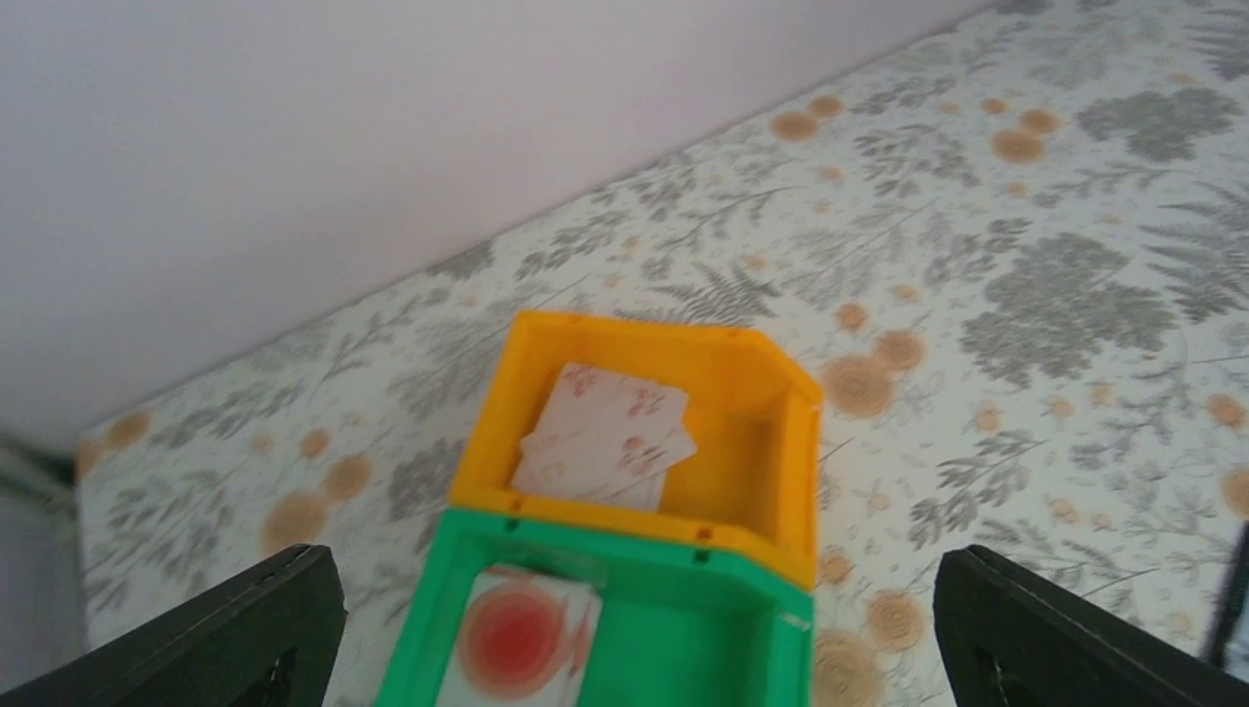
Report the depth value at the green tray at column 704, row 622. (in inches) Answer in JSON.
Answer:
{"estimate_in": 13.2}
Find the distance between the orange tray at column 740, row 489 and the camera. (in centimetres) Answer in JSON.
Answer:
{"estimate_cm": 37.5}
